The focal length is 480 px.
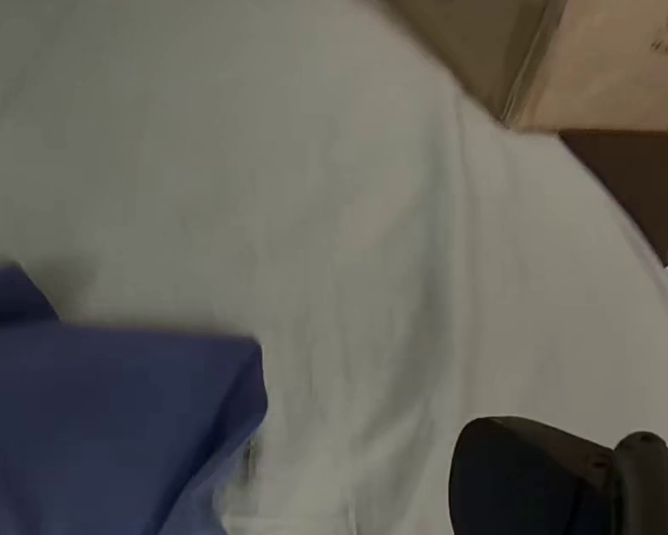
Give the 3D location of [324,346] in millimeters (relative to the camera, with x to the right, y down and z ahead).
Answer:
(-4, 35, 219)

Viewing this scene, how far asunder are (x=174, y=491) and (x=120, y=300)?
92 millimetres

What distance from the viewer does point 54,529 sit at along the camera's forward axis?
133 mm

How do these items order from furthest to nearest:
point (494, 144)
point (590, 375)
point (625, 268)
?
point (494, 144) → point (625, 268) → point (590, 375)

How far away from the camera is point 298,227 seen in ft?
0.84

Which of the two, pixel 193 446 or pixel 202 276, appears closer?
pixel 193 446

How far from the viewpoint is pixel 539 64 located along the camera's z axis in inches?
12.86

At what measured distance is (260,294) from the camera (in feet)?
0.74

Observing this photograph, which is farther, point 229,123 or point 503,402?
point 229,123

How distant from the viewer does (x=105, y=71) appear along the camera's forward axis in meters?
0.30

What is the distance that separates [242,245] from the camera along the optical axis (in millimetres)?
241

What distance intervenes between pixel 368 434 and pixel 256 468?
0.05 meters

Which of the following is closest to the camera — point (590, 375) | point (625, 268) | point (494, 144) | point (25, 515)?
point (25, 515)

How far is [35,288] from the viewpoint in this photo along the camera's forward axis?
18.1cm

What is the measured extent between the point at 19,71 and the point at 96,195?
156 millimetres

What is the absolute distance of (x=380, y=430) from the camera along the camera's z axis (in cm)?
20.1

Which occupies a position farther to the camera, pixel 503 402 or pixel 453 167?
pixel 453 167

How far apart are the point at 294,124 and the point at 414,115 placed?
3.84 inches

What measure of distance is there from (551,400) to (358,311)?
0.11m

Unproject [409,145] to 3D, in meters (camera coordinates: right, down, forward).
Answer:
(0.054, -0.081, 0.325)

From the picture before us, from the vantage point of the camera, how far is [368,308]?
0.24 metres

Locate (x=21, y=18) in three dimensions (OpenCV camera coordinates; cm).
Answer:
(-27.6, -22.3, 33.1)

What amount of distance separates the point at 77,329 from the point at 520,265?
23.9cm
